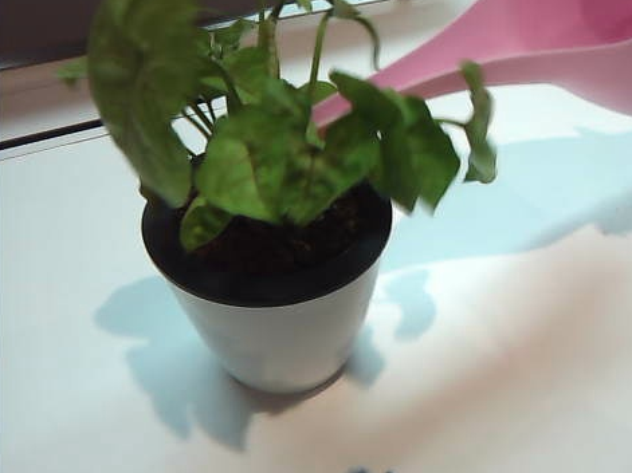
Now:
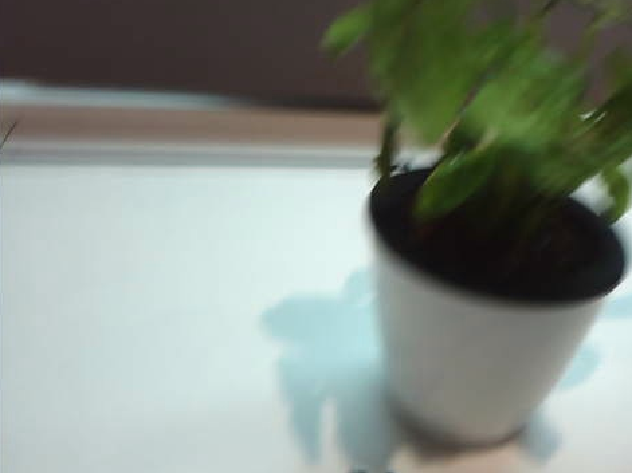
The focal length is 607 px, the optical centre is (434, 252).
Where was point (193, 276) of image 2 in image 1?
[11, 295]
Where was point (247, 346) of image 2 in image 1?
[87, 353]
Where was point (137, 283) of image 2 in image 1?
out of view
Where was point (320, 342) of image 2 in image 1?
[157, 329]
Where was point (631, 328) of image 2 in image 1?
[438, 233]
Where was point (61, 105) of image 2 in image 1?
out of view
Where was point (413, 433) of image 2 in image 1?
[261, 389]
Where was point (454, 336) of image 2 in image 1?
[262, 327]
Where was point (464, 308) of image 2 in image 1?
[261, 309]
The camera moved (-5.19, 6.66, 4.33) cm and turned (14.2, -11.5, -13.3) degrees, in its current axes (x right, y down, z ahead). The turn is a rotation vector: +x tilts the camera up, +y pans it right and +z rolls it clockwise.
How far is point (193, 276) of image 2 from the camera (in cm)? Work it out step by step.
In image 1: (11, 295)
Lens distortion: small
Corrected for the turn = (11, 295) rotated by (-14.2, 11.5, 13.3) degrees = (147, 358)
Shift in y = 358 - 276 = 82 px
Pixels from centre = 358 - 252 = 106 px
Depth = (focal length * move down - pixels from centre * move ahead) / shift = (607 * 6.66 - 106 * 4.33) / 82 = (4042.62 - 458.98) / 82 = 3583.64 / 82 = 43.7 cm
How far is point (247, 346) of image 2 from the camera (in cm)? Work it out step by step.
In image 1: (87, 353)
Lens distortion: small
Corrected for the turn = (87, 353) rotated by (-14.2, 11.5, 13.3) degrees = (189, 430)
Shift in y = 430 - 346 = 84 px
Pixels from centre = 430 - 252 = 178 px
Depth = (focal length * move down - pixels from centre * move ahead) / shift = (607 * 6.66 - 178 * 4.33) / 84 = (4042.62 - 770.74) / 84 = 3271.88 / 84 = 39.0 cm
